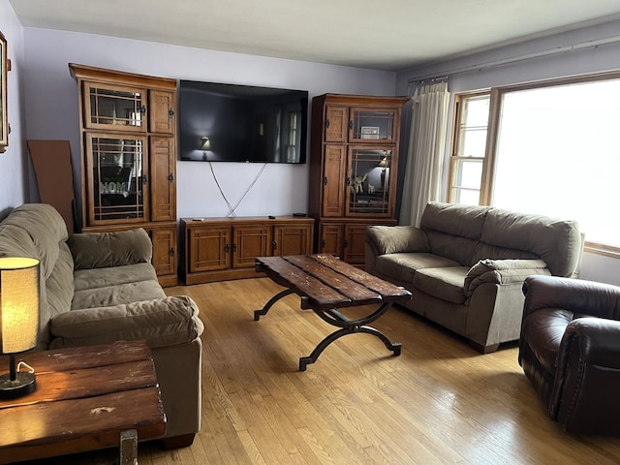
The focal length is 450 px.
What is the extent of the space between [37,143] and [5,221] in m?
1.89

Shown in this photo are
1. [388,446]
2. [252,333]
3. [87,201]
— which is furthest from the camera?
[87,201]

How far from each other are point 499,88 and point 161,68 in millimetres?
3418

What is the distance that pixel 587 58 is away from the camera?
364 cm

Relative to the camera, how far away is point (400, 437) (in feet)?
7.29

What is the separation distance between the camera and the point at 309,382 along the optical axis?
2.75 m

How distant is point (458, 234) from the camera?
4.29 meters

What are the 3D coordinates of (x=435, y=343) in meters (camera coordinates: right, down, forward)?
(0.95, 0.84, 3.43)

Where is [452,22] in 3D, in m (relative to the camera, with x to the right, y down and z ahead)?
(1.15, -1.69, 3.63)

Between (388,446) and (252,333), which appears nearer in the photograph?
(388,446)

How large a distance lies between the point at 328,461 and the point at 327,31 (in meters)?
3.42

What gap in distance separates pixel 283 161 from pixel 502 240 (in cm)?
260

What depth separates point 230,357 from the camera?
3037 mm

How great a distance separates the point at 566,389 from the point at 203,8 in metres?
3.48

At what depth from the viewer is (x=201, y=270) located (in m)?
4.73

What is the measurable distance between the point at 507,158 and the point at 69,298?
4.00m

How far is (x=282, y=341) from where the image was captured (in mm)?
3334

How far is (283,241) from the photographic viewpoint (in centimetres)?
510

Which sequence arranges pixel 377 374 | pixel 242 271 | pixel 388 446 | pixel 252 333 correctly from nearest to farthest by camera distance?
pixel 388 446, pixel 377 374, pixel 252 333, pixel 242 271

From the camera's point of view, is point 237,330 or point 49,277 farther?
point 237,330

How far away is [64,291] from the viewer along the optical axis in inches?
100

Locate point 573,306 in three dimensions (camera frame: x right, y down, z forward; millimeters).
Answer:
(1617, 454, 2766)

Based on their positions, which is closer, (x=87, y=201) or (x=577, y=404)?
(x=577, y=404)
